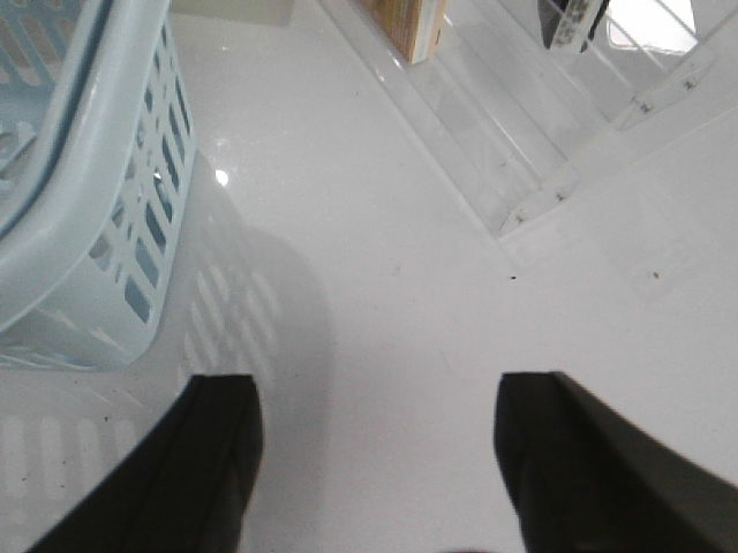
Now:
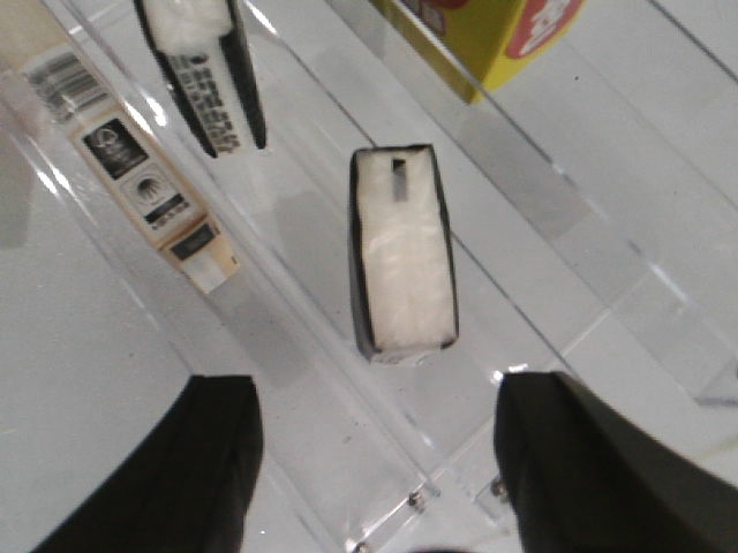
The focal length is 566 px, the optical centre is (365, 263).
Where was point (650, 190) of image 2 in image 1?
out of view
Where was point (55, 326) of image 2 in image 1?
[306, 70]
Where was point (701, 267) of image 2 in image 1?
out of view
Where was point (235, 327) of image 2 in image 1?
[427, 91]
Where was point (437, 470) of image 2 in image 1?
[567, 200]
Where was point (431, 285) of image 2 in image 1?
out of view
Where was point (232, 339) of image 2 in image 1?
[424, 97]
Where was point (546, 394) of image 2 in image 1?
on the gripper
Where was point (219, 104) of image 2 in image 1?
out of view
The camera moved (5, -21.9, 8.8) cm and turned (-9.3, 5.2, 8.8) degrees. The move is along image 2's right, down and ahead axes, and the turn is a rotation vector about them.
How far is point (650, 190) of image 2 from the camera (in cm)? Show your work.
Match in image 1: out of view, so can't triangulate
Depth ~ 32.8 cm
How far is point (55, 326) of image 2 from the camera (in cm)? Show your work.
Match in image 1: (306, 70)
Lens distortion: small
With the camera's turn undone = (306, 70) rotated by (9.3, -5.2, -8.8) degrees = (208, -27)
Disparity in y = -27 - 326 = -353 px
Pixels from centre = -27 - 263 = -290 px
Depth = (focal length * move down - pixels from centre * move ahead) / disparity = (566 * (-21.9) - (-290) * 8.8) / (-353) = (-12395.4 - (-2552)) / (-353) = -9843.4 / (-353) = 27.9 cm
